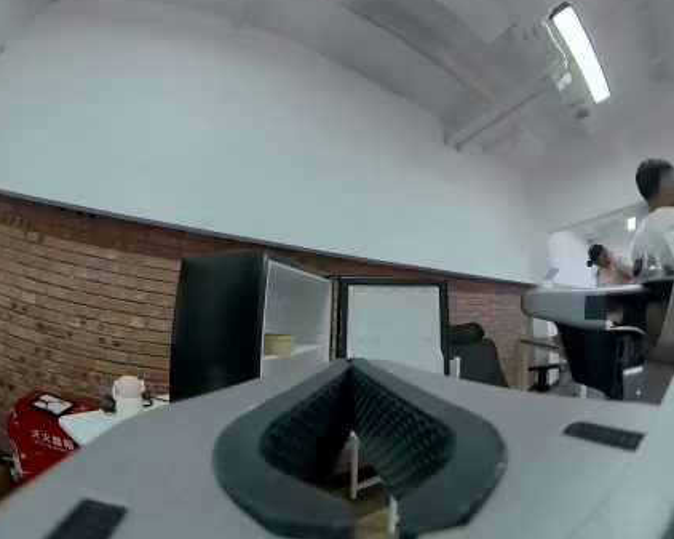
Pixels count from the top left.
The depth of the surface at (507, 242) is 2.389 metres.
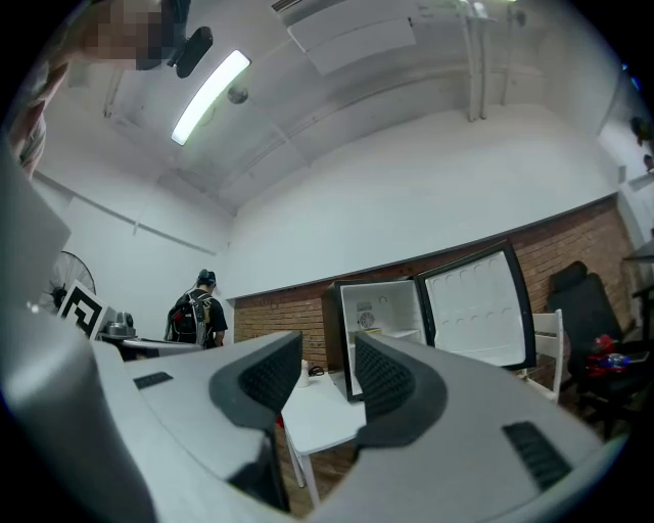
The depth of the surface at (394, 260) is 1.138 metres.
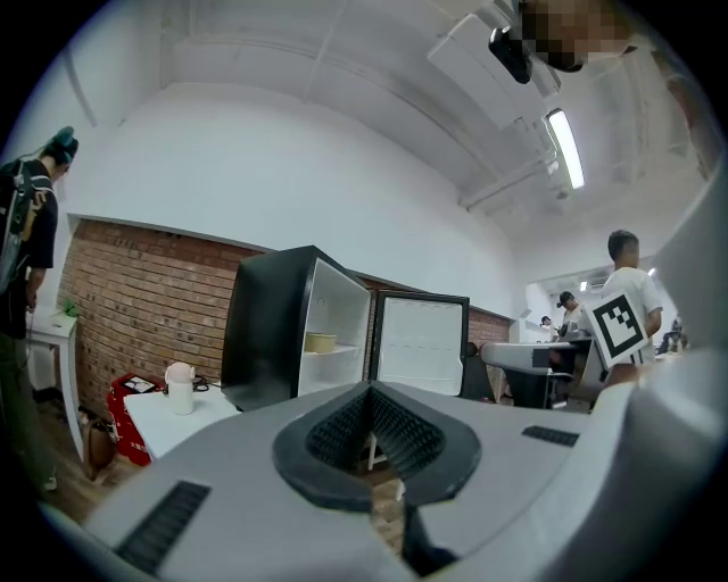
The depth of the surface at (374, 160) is 1.415 metres.
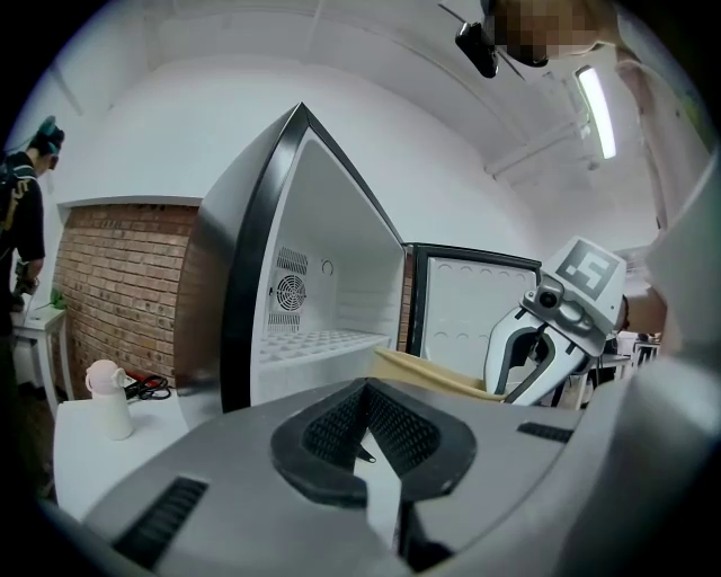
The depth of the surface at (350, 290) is 0.501 metres.
